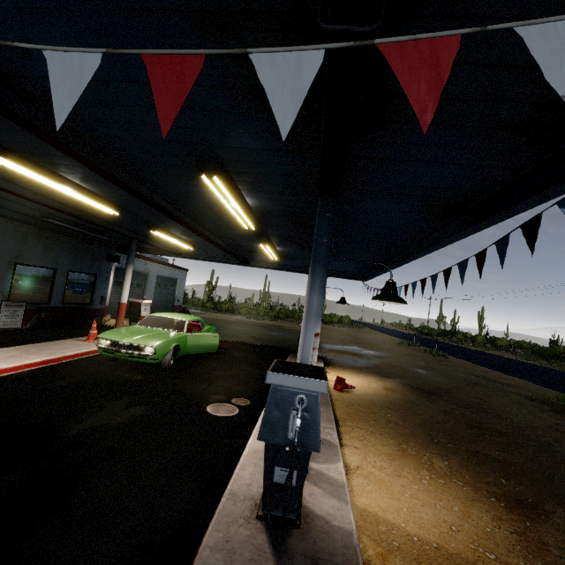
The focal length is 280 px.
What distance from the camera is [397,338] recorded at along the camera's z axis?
1361 inches

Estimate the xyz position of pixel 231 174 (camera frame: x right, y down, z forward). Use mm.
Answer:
(-784, -1670, 4363)

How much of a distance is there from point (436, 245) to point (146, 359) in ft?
25.0

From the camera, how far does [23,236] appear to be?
10.6m

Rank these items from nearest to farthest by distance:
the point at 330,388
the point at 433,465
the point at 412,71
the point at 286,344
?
the point at 412,71 → the point at 433,465 → the point at 330,388 → the point at 286,344

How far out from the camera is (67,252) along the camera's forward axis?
41.3 ft

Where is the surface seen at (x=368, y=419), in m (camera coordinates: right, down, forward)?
(1.99, 3.18, 6.54)

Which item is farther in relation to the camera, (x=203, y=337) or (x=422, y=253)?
(x=203, y=337)

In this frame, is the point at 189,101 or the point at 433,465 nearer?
the point at 189,101

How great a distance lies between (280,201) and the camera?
5.27 meters

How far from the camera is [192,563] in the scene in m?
2.39

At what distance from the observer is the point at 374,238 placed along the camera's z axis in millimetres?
6938

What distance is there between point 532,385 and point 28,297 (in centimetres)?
2195

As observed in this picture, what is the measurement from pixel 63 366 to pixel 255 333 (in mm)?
13669

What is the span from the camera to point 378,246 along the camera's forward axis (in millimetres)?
7695

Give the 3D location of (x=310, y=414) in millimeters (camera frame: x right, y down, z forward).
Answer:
(281, 1334, 2855)

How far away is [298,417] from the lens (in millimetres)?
2791

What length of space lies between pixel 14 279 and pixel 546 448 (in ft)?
54.4

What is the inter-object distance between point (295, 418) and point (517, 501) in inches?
150

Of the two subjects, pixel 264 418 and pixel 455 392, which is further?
pixel 455 392

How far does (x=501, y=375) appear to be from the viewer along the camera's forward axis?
14680 mm

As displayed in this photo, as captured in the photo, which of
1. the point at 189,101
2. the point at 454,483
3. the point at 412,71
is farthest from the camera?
the point at 454,483

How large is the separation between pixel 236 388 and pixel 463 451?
5170 mm
